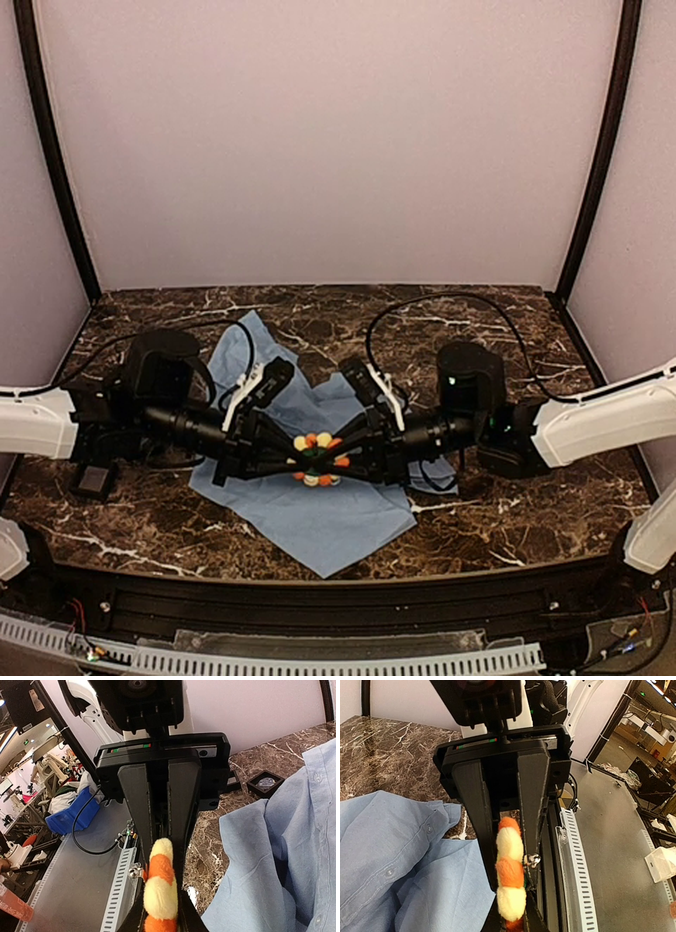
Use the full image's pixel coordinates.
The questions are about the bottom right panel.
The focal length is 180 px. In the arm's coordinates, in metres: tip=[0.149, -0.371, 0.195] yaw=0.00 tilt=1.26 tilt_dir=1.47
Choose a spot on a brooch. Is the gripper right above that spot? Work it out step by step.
Brooch: pixel (510, 869)
Going straight down, the gripper lands at: (509, 900)
Offset right in the picture ≈ -0.010 m
Offset up in the picture ≈ 0.002 m
Picture right, in the arm's axes = (cos(yaw), sin(yaw)) = (cos(0.00), sin(0.00)) = (1.000, 0.000)
Picture up, in the arm's axes = (-sin(yaw), cos(yaw)) = (0.000, 1.000)
Move = offset right * picture right + offset up * picture up = -0.010 * (1.000, 0.000) + 0.002 * (0.000, 1.000) = (-0.010, 0.002) m
Target = tip + move = (0.149, -0.371) + (-0.010, 0.002) = (0.139, -0.369) m
Distance to move = sqrt((-0.010)^2 + 0.002^2) = 0.010 m
Lined up (within 0.02 m)? 0.010 < 0.02, so yes
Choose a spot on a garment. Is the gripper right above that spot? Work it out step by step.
Garment: pixel (403, 869)
Going straight down, the gripper lands at: (509, 900)
Offset right in the picture ≈ -0.092 m
Offset up in the picture ≈ 0.044 m
Picture right, in the arm's axes = (cos(yaw), sin(yaw)) = (cos(0.00), sin(0.00)) = (1.000, 0.000)
Picture up, in the arm's axes = (-sin(yaw), cos(yaw)) = (0.000, 1.000)
Move = offset right * picture right + offset up * picture up = -0.092 * (1.000, 0.000) + 0.044 * (0.000, 1.000) = (-0.092, 0.044) m
Target = tip + move = (0.149, -0.371) + (-0.092, 0.044) = (0.057, -0.327) m
Distance to move = sqrt((-0.092)^2 + 0.044^2) = 0.102 m
Lined up (within 0.02 m)? 0.102 >= 0.02, so no
